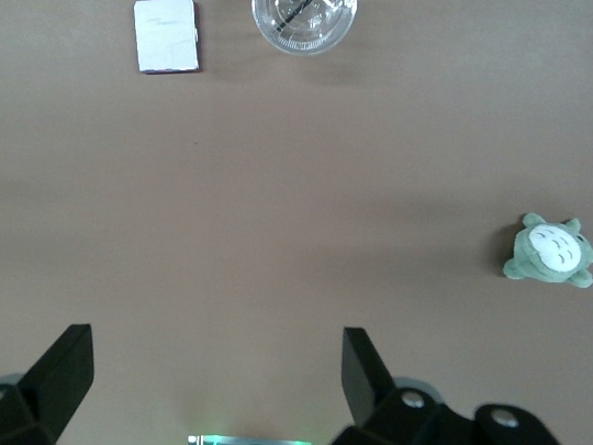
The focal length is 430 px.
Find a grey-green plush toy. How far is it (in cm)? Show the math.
Position in the image: (550, 252)
Endpoints: (547, 282), (555, 223)
Size in the image = sqrt((555 - 547)**2 + (282 - 223)**2) = 60 px
True size ~ 7.5 cm
Depth = focal length * true size / size in the image = 430 * 7.5 / 60 = 53.8 cm
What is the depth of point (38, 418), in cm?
11.3
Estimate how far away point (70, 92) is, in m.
0.557
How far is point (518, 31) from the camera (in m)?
0.526
